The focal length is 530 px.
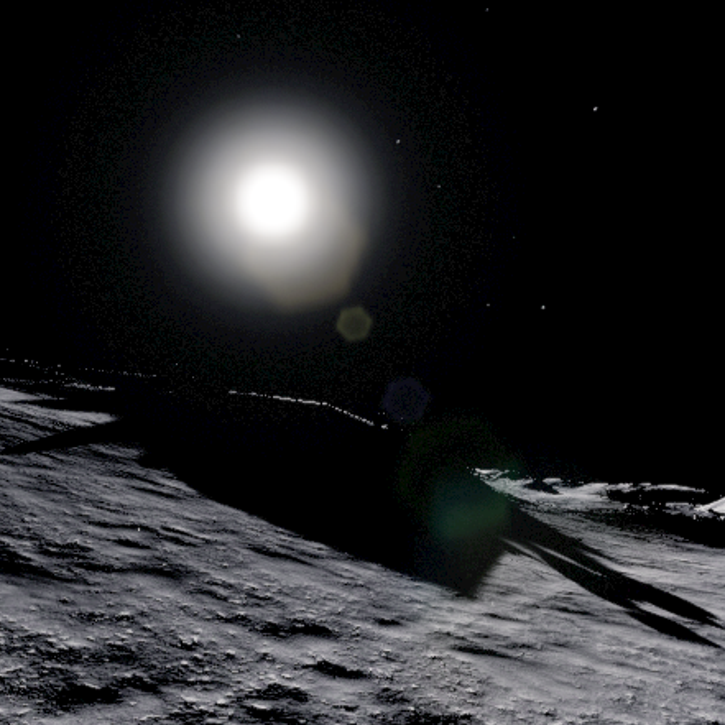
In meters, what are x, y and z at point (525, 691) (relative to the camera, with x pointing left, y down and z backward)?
(-1.79, 3.62, -5.74)

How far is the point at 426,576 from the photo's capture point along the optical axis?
10.3m

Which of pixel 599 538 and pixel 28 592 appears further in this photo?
pixel 599 538

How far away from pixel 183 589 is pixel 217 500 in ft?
20.4

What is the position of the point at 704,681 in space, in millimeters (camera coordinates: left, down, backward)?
(-4722, 4416, -7149)

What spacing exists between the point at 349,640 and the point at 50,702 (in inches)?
130

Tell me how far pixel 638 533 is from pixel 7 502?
3790 cm

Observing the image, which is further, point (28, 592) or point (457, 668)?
point (457, 668)

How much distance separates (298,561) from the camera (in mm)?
9226

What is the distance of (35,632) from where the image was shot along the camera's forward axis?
4.84 metres

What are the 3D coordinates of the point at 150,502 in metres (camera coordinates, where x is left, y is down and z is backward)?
(4.32, 2.90, -10.93)

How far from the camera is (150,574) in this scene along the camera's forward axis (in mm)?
6934

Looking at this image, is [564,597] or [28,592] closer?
[28,592]

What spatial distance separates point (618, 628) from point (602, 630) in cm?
56

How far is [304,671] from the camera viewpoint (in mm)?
5218

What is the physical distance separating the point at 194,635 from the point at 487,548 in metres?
11.6

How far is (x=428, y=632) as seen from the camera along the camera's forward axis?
715 centimetres

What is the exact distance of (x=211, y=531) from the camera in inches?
386

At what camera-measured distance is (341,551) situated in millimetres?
10679

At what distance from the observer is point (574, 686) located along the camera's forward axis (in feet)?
20.2

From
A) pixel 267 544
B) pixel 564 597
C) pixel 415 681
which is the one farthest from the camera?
pixel 564 597

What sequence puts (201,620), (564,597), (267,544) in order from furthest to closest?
(564,597) → (267,544) → (201,620)

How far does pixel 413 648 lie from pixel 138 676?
3264mm
